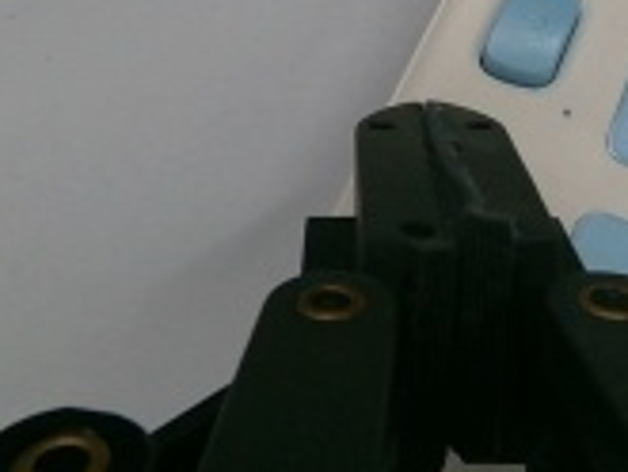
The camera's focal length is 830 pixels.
depth of the point at x=496, y=344
(in inches) Answer in a sentence.
Measured from the camera, the point at x=496, y=344 is 3.2 inches away.
Find the distance between the point at x=397, y=146 and the camera. (in inches) Answer in a sentence.
The point at x=397, y=146 sits 3.8 inches from the camera.
Estimate the real-world distance between the point at x=226, y=207 and the point at x=610, y=317. (in inches) Answer in a sentence.
Measured point to point, the point at x=226, y=207 and the point at x=610, y=317 are 3.6 inches apart.
Could you check which is nearer to the camera, the point at x=610, y=317 or the point at x=226, y=207? Answer in a sentence.
Out of the point at x=610, y=317 and the point at x=226, y=207, closest to the camera is the point at x=610, y=317.
depth of the point at x=131, y=97
(in inches) Answer in a sentence.
The point at x=131, y=97 appears at a camera distance of 6.5 inches.
What's the 3D distance the point at x=131, y=97 to the point at x=207, y=177? (in inches) Answer in a sentence.
Taking depth into account, the point at x=131, y=97 and the point at x=207, y=177 are 1.0 inches apart.
What depth does the camera see the point at x=462, y=177 at? (in inches) Answer in a sentence.
The point at x=462, y=177 is at a depth of 3.4 inches.
